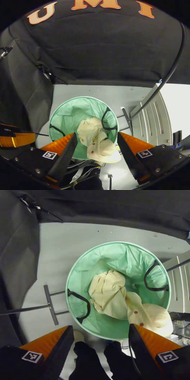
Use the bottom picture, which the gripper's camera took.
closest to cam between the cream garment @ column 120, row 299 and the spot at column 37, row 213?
The cream garment @ column 120, row 299.
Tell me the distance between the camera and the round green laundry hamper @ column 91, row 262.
Approximately 476 mm.
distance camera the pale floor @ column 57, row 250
Approximately 949 mm.
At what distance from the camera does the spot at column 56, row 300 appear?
Approximately 882 mm.
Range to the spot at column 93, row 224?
Approximately 1015 mm.
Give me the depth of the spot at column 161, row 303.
Approximately 424 mm.
